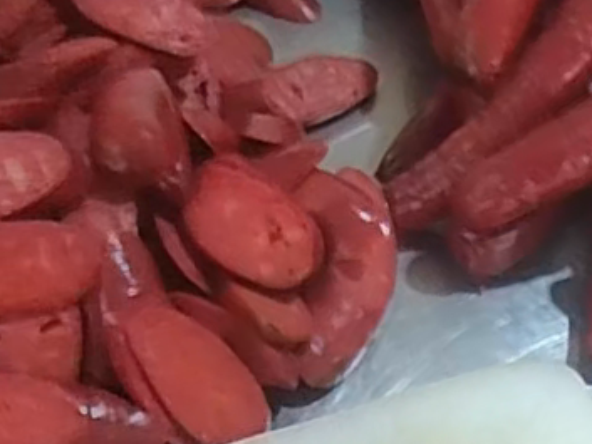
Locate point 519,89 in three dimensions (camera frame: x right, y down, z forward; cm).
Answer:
(11.4, -6.8, 50.3)

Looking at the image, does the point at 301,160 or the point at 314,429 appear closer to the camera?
the point at 314,429

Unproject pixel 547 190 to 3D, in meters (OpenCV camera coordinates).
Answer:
(0.121, -0.015, 0.475)

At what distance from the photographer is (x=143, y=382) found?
0.43m

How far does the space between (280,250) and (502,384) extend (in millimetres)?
117

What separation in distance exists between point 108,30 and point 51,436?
0.23 m

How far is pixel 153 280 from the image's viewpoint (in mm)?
450

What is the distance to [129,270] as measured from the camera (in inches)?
17.57

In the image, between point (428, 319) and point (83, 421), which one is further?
point (428, 319)

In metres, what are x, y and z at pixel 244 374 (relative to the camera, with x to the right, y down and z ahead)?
(-0.023, 0.066, 0.433)

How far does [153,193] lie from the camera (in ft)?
1.55

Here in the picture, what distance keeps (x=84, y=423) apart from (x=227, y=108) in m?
0.24

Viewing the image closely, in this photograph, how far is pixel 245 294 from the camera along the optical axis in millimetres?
449

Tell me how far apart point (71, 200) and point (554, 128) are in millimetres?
231

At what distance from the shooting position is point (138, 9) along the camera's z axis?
546 mm

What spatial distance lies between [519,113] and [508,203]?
0.05 meters

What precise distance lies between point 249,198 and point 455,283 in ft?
0.40

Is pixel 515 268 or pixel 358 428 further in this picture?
pixel 515 268

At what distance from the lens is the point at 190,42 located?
55.9 cm

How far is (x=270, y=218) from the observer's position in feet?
1.52

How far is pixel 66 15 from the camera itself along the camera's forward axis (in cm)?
55.2
